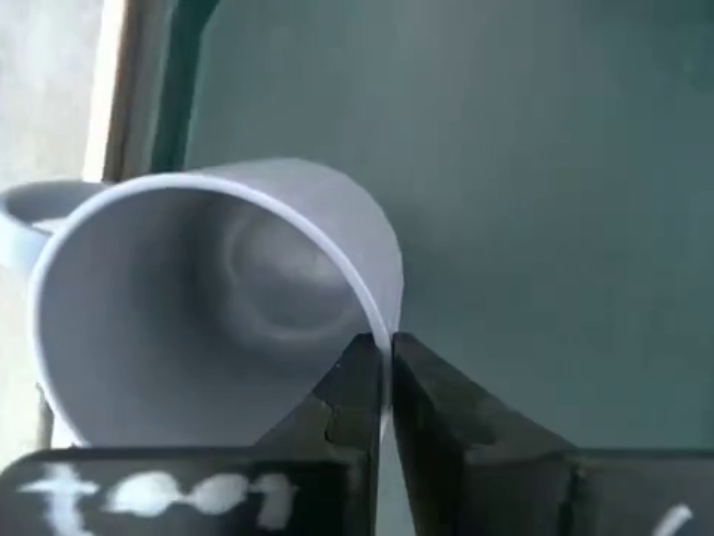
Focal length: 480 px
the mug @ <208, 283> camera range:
17.1 centimetres
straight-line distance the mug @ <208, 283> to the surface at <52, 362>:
6.3 centimetres
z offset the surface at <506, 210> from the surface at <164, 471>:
22.1 centimetres
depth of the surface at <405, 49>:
25.9 centimetres
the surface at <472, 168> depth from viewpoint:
25.6 centimetres
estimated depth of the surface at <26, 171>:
120.4 centimetres
